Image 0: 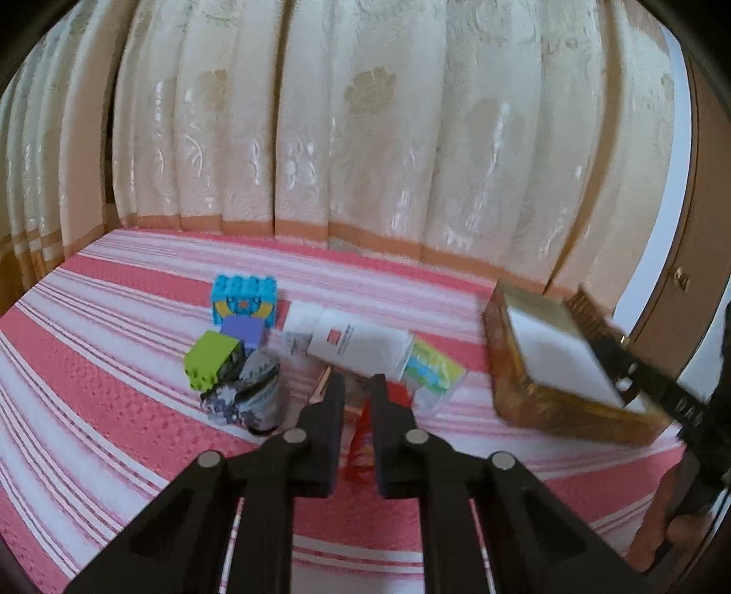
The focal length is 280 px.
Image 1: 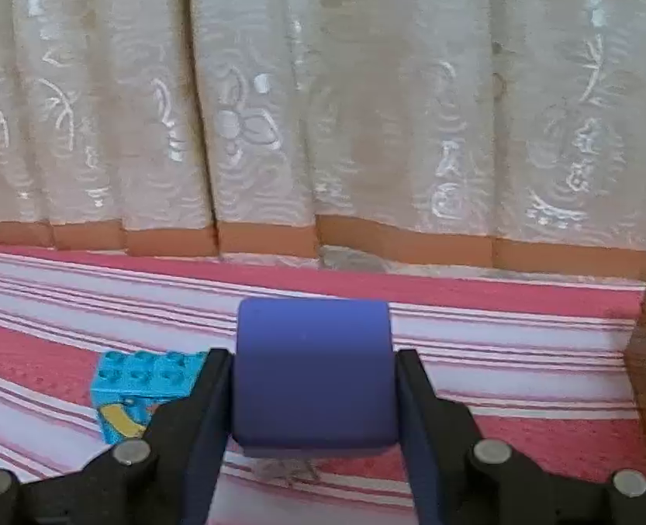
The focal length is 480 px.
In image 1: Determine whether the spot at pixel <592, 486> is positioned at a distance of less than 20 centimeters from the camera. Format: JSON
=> {"answer": true}
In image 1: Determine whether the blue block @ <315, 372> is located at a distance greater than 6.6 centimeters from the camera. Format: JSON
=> {"answer": true}
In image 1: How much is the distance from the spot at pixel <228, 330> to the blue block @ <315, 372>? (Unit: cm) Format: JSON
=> {"answer_cm": 22.5}
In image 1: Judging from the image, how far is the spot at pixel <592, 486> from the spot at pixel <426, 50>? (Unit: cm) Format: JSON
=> {"answer_cm": 32.1}
